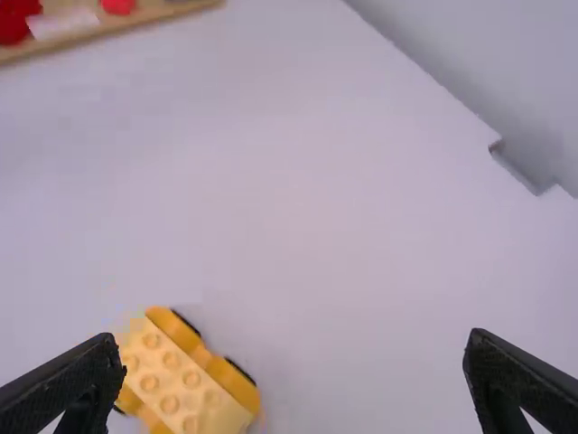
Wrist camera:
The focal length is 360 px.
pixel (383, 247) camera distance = 29 centimetres
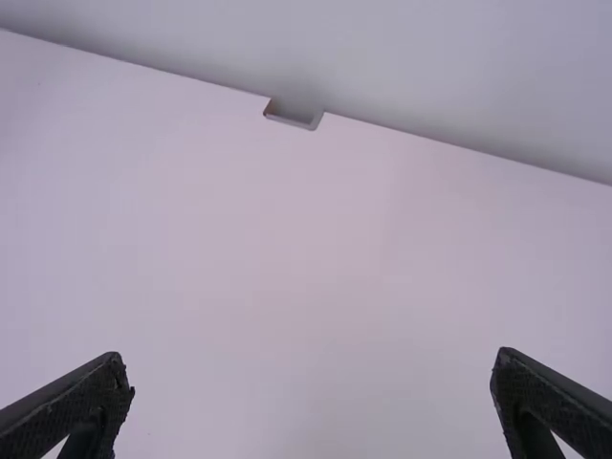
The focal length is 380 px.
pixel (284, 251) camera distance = 34 centimetres
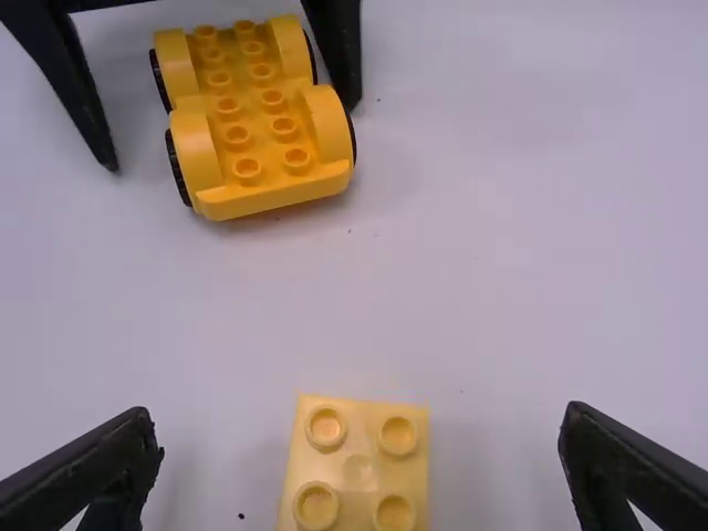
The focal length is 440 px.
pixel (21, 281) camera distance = 14 centimetres
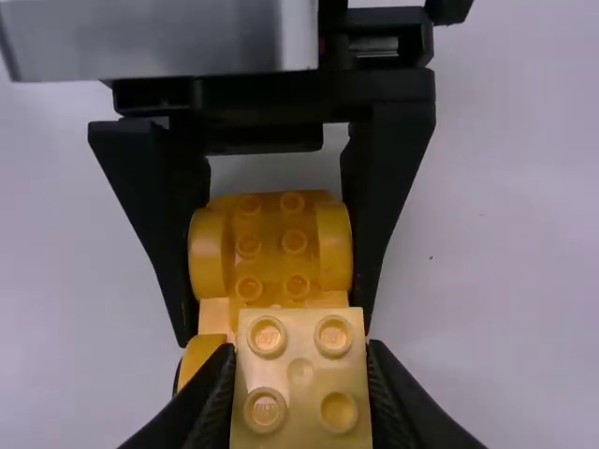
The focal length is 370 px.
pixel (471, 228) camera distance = 16 centimetres
